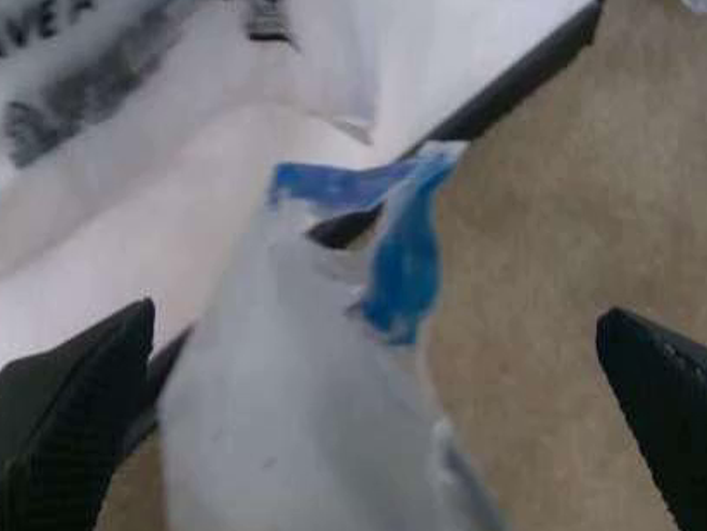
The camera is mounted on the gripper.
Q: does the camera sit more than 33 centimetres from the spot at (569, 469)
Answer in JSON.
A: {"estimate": true}
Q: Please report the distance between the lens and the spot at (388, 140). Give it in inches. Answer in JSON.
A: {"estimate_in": 22.5}
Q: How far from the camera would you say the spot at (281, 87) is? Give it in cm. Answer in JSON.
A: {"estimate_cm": 39.0}
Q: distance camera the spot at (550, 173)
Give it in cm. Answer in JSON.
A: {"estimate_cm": 65.5}
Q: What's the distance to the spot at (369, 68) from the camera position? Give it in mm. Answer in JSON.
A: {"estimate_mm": 380}
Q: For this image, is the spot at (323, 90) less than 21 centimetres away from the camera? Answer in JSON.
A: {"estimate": false}
